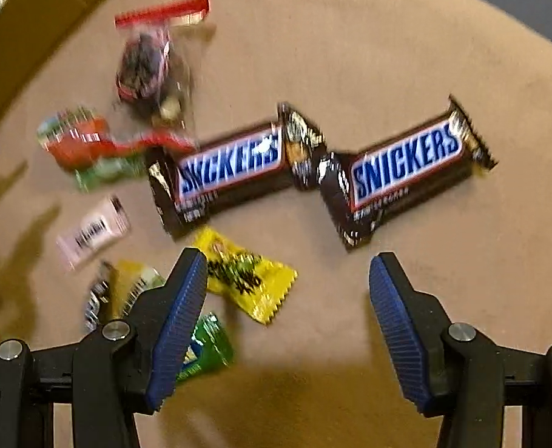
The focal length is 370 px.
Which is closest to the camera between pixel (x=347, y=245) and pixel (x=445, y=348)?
pixel (x=445, y=348)
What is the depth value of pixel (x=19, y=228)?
19.0 cm
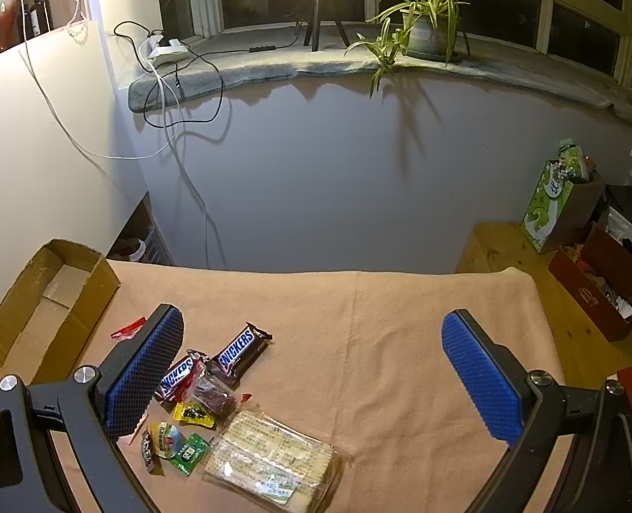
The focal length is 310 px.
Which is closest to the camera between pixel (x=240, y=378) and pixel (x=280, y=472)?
pixel (x=280, y=472)
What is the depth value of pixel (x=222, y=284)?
43.2 cm
